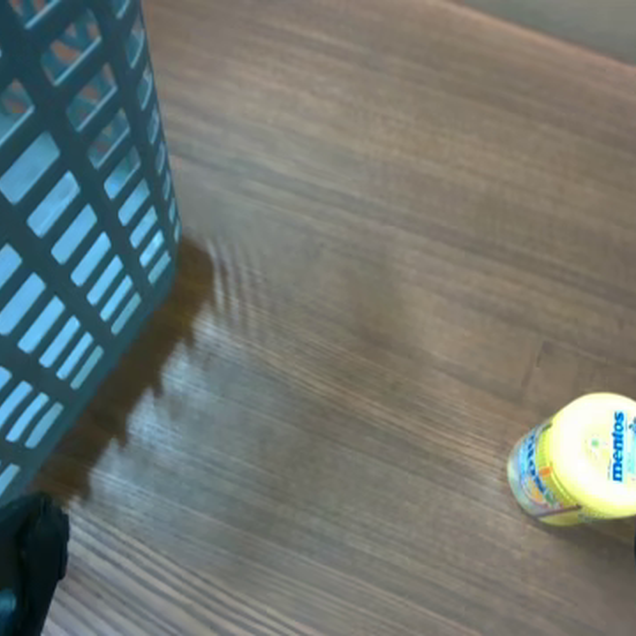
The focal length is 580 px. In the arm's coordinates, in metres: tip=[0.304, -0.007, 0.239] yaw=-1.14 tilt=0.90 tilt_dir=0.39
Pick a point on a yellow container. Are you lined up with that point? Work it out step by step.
Yellow container: pixel (596, 456)
Where the gripper would land if it went straight down: (328, 568)
Error right in the picture ≈ 0.120 m
Error up in the picture ≈ 0.045 m
Picture right, in the arm's axes = (cos(yaw), sin(yaw)) = (cos(-1.14), sin(-1.14)) = (0.418, -0.909)
Picture up, in the arm's axes = (-sin(yaw), cos(yaw)) = (0.909, 0.418)
Move = error right · picture right + error up · picture up = 0.120 · (0.418, -0.909) + 0.045 · (0.909, 0.418) = (0.091, -0.090) m
Target = tip + move = (0.304, -0.007) + (0.091, -0.090) = (0.395, -0.097) m
Length of the move = √(0.091² + (-0.090)²) = 0.128 m
Lined up (within 0.02 m)? 0.128 ≥ 0.02, so no
